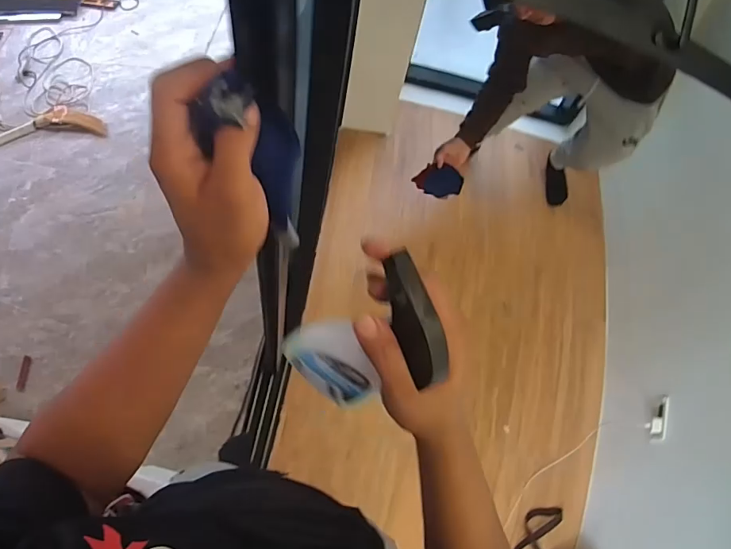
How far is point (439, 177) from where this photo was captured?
55.81 inches

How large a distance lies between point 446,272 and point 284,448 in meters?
0.78

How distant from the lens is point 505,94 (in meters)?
1.32

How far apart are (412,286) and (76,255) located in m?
1.67

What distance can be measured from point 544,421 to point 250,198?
61.10 inches

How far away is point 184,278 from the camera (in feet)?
0.98

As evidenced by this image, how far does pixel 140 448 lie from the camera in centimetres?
33.6

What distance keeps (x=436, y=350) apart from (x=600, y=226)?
182.8cm

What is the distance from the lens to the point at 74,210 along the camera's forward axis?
1652mm

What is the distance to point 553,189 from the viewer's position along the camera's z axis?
1.82m

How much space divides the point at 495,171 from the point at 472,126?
0.48 m

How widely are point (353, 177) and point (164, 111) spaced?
1504 mm

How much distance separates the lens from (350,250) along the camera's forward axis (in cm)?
157.6

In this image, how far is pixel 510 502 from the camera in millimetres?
1432

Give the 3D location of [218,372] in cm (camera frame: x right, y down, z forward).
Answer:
(-47.2, 32.5, 153.4)

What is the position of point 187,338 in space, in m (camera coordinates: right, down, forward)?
(-0.121, 0.045, 0.319)

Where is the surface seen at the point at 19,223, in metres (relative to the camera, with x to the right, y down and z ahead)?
(-1.362, -0.193, 1.588)

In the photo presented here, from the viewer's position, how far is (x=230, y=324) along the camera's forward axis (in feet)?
5.22
